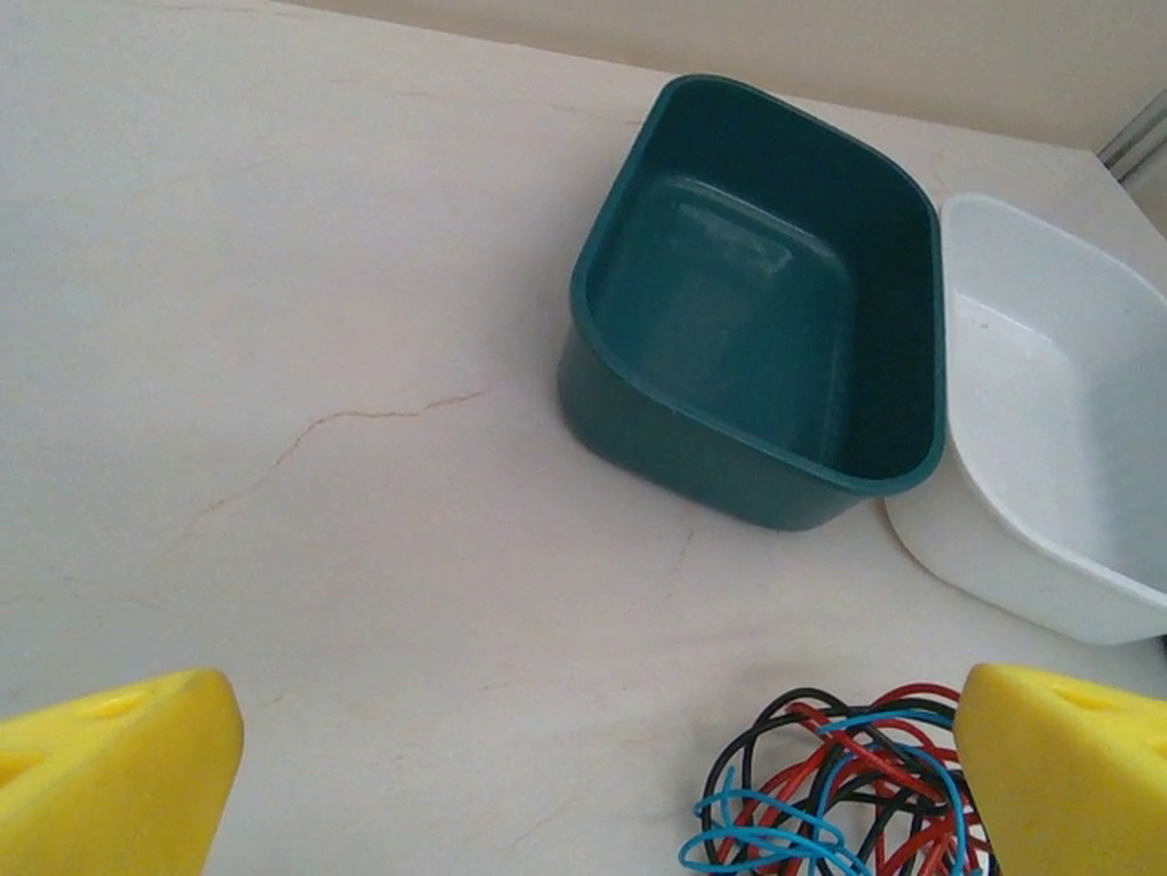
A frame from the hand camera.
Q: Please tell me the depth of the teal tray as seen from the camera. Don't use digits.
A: Thirty-seven centimetres
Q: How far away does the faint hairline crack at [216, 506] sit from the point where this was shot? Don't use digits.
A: Twenty-five centimetres
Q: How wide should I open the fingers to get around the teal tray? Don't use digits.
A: Sixteen centimetres
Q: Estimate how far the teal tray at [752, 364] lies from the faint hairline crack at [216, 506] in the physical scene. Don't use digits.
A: Twenty-five centimetres
